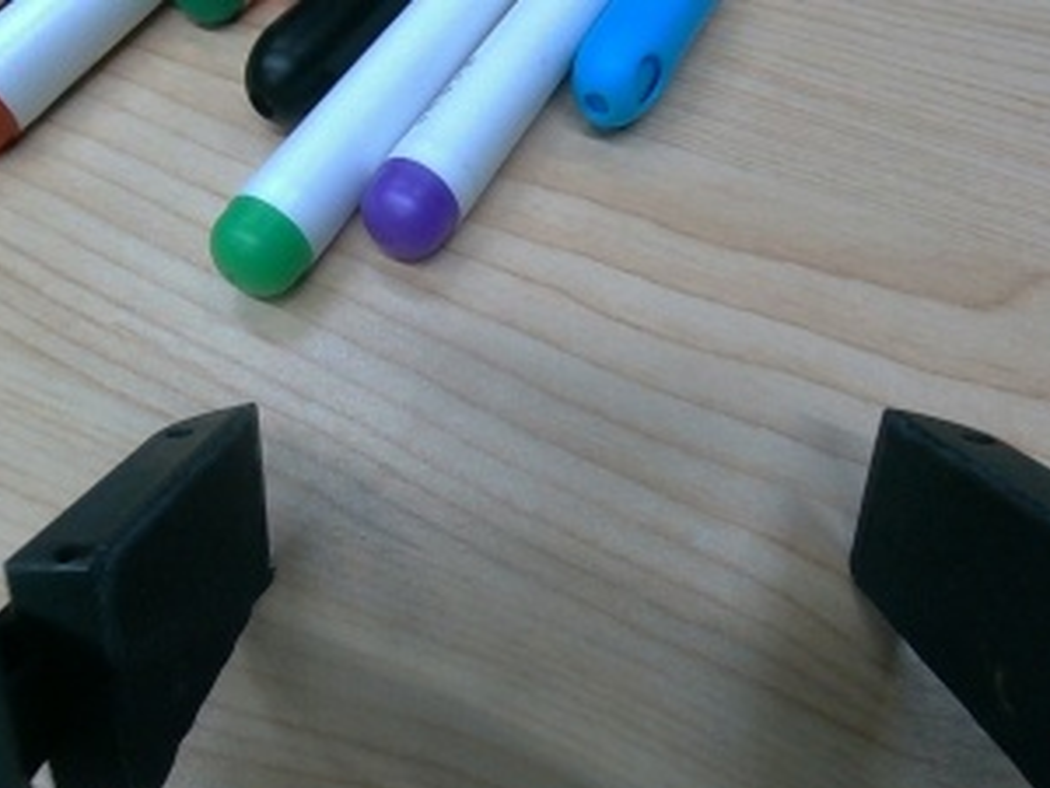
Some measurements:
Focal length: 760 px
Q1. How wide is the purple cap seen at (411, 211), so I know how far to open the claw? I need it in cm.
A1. 1.4 centimeters.

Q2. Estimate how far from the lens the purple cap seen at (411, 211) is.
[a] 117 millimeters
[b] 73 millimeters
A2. [a] 117 millimeters

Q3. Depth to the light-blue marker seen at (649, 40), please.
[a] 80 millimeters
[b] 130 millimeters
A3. [b] 130 millimeters

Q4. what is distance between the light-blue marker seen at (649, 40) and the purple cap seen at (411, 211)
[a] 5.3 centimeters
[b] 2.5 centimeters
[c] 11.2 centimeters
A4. [a] 5.3 centimeters

